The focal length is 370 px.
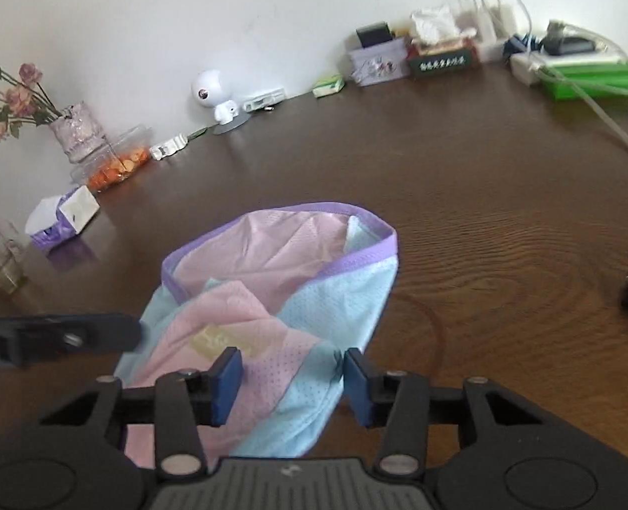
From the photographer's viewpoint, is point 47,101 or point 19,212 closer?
point 47,101

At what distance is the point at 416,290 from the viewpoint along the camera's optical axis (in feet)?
0.692

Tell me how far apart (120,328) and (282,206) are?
22.2 centimetres

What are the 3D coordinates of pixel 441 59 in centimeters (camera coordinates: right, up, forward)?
(19.7, 29.6, 48.5)

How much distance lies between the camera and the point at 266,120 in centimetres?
63.9

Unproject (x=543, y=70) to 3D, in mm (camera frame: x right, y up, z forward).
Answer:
(265, 212, 329)

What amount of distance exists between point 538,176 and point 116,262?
1.512 feet

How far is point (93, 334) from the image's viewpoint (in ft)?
0.479

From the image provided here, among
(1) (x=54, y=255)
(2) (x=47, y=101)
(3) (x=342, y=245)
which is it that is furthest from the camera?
(2) (x=47, y=101)

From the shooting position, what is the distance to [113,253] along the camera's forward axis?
17.80 inches

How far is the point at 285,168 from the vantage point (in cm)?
42.3

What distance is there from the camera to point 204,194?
18.37 inches

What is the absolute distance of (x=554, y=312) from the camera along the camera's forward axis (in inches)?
6.31

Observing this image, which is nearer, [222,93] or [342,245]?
[342,245]

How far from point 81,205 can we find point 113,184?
18.0cm

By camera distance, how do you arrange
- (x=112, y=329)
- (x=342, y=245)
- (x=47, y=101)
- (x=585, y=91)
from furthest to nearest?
(x=47, y=101) > (x=585, y=91) > (x=342, y=245) > (x=112, y=329)

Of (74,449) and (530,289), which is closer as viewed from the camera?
(74,449)

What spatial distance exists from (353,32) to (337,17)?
4.0 centimetres

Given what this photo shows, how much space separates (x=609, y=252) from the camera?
16.8 centimetres

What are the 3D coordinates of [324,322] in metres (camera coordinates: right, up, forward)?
(0.006, -0.037, 0.204)

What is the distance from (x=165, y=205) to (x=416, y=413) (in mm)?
503

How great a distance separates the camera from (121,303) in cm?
33.7

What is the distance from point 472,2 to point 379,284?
1.872 feet
